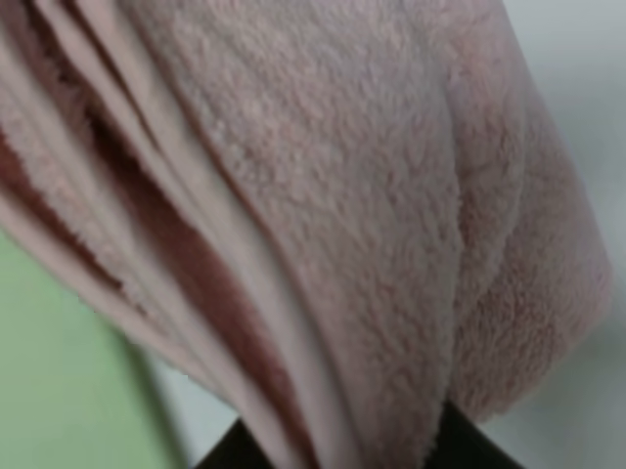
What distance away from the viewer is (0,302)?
18.5 centimetres

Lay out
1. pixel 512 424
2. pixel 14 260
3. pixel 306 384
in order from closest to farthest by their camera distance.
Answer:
pixel 306 384 < pixel 14 260 < pixel 512 424

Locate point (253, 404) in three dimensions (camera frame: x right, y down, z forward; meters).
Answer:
(-0.009, 0.023, 0.084)

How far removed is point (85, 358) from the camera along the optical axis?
193 mm

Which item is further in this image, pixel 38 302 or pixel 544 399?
pixel 544 399

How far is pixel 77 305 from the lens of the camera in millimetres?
191

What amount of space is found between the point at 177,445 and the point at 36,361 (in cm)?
5.4

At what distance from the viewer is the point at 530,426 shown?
231 mm

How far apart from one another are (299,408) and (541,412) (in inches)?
6.98

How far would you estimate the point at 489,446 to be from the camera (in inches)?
3.20

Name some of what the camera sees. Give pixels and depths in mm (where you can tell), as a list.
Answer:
- towel (323, 216)
- green tray (58, 380): 192 mm

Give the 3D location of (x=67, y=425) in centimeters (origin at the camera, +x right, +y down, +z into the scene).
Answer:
(-8.1, 6.1, 19.5)

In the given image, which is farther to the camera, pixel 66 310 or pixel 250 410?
pixel 66 310

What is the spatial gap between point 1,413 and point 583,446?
0.21 metres

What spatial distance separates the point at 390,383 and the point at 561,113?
159 mm

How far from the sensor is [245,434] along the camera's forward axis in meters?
0.09

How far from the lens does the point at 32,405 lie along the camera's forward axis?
0.19 metres

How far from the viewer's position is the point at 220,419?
8.03 inches
